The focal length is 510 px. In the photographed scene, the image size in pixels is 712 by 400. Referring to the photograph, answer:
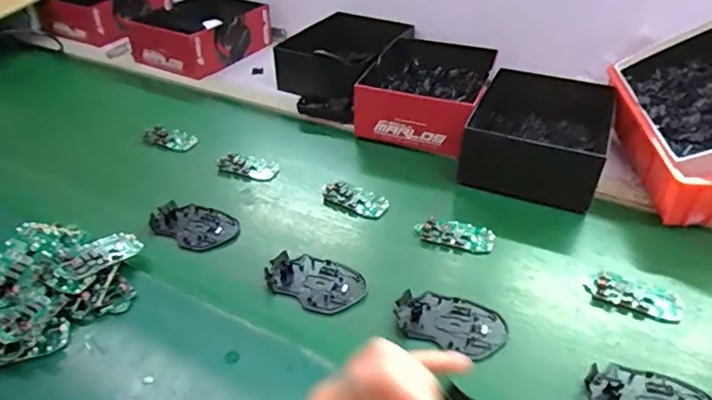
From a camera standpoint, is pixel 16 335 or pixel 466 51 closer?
pixel 16 335

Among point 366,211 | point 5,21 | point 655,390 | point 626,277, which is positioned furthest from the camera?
point 5,21

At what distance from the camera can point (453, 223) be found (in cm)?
67.5

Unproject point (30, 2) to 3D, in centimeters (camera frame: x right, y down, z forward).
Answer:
(-69.8, -42.5, 110.3)

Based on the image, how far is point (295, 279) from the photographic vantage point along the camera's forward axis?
1.992ft

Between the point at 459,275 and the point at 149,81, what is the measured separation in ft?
2.596

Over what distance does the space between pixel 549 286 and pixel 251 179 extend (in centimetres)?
44.0

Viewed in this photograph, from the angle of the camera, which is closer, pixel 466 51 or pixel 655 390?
pixel 655 390

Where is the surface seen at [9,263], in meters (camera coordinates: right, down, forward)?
(-0.365, 0.067, 0.543)

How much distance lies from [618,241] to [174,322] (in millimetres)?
545

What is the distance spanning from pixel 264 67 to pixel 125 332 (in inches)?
26.72

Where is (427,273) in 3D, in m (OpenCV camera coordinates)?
(0.085, 0.087, 0.609)

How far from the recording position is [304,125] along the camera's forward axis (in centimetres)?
89.6

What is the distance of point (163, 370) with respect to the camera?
51.9 cm

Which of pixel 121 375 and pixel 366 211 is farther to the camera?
pixel 366 211

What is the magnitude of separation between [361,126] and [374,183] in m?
0.125

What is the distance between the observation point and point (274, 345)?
1.743ft

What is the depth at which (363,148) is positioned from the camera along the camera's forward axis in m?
0.823

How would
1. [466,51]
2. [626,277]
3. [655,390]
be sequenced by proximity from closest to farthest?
[655,390] < [626,277] < [466,51]

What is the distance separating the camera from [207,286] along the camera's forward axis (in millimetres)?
606

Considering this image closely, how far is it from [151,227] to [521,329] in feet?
1.592

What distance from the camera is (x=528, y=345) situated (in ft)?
1.733

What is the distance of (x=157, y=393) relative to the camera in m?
0.501
